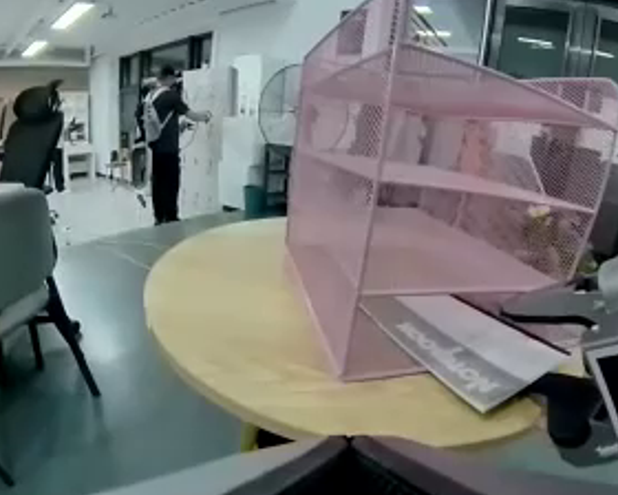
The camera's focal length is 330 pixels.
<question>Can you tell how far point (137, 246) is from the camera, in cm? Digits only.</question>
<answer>258</answer>
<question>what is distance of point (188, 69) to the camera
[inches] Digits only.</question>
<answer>199</answer>
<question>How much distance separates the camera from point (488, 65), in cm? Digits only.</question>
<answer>259</answer>
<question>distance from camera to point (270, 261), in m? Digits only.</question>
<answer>0.47</answer>
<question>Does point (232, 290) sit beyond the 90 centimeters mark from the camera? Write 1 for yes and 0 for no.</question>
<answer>0</answer>
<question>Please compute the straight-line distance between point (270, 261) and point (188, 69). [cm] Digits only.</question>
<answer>576</answer>
